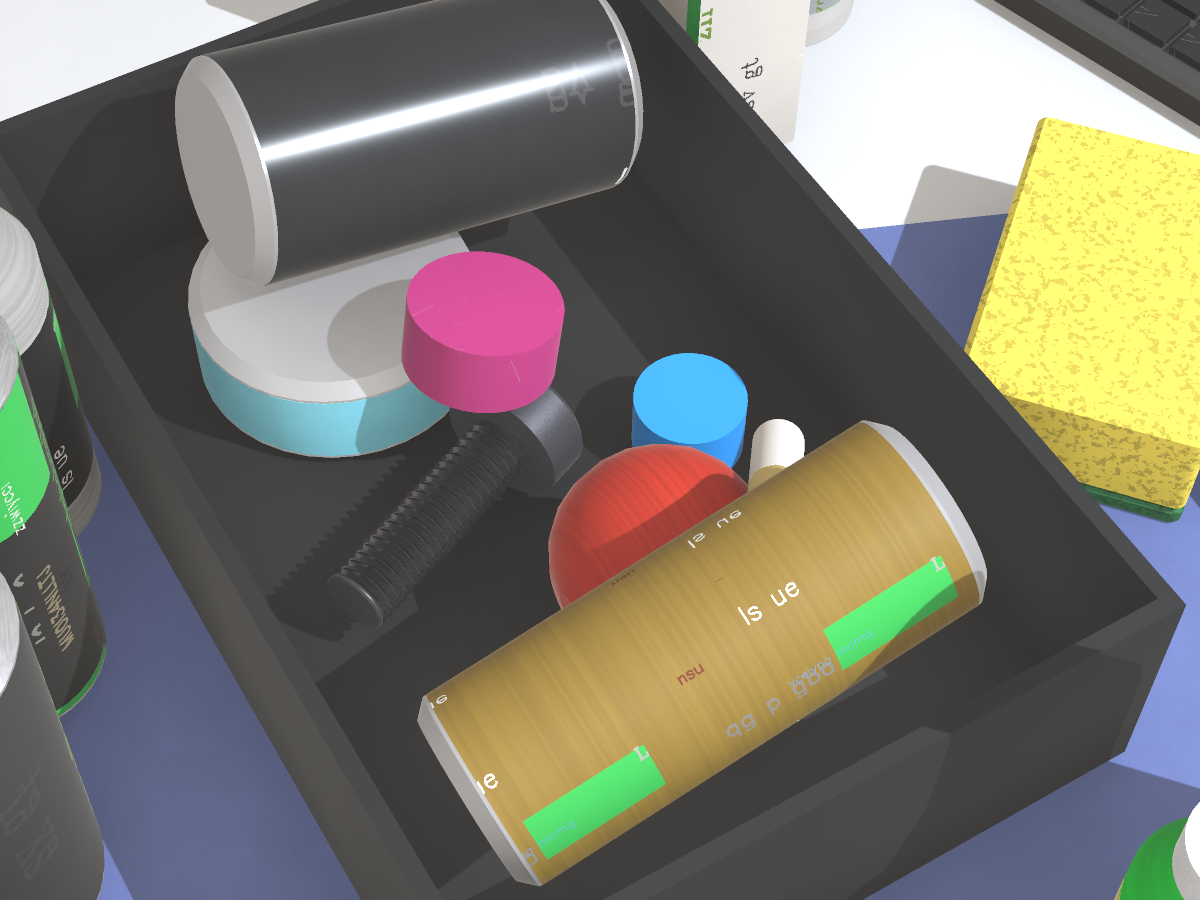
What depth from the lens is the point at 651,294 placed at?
702 millimetres

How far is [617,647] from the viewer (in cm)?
51.7

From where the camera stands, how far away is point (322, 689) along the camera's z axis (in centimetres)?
61.7

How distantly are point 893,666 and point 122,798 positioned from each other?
0.214 m

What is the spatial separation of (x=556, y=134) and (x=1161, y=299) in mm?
184

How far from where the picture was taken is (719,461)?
59.9 centimetres

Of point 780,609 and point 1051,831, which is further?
point 1051,831

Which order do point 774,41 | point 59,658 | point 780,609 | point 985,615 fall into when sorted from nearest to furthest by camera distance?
point 780,609, point 59,658, point 985,615, point 774,41

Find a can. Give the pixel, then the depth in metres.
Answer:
(704, 650), 0.515 metres

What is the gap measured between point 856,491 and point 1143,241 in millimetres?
192

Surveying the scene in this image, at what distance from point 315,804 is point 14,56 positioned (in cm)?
31.7

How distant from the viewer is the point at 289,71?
608mm

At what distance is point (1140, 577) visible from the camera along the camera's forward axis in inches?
21.90

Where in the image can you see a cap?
(482, 331)

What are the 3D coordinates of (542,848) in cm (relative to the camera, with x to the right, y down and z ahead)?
(-1.3, 9.2, 51.6)

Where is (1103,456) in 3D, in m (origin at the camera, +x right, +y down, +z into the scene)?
(0.145, 0.002, 0.643)

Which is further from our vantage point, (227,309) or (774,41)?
(774,41)

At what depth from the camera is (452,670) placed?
2.038 ft

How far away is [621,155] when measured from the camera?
65.3 cm
